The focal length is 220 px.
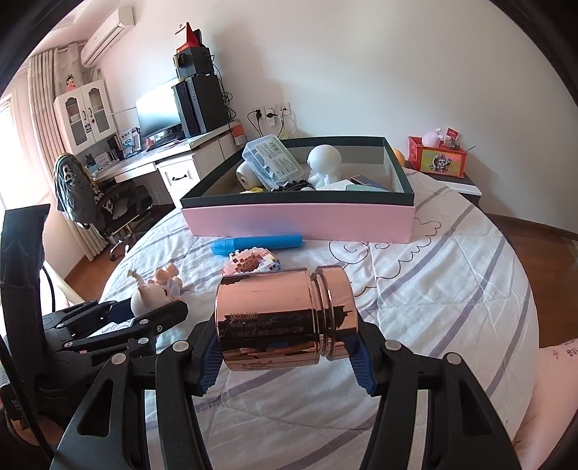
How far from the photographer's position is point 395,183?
26.1cm

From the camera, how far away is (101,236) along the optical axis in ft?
4.54

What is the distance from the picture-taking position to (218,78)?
3.472 ft

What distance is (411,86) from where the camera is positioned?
0.86 m

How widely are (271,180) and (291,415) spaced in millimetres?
291

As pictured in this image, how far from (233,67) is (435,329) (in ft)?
5.19

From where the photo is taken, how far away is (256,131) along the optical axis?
131.0cm

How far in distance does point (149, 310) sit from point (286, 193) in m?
0.17

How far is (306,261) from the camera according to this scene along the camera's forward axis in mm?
219

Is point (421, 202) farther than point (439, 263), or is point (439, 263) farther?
point (421, 202)

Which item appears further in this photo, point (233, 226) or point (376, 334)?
point (233, 226)

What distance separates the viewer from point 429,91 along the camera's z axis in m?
0.83

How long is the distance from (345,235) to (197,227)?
0.621 feet

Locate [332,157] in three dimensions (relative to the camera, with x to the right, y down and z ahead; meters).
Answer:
(0.063, -0.120, 0.276)

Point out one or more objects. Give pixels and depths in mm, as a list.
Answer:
- red box (437, 156): 904 mm
- shiny rose-gold jar (282, 318): 83 mm
- office chair (101, 203): 1193 mm

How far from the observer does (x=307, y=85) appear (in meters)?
1.04

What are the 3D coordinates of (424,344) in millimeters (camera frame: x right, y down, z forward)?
(101, 70, 127)
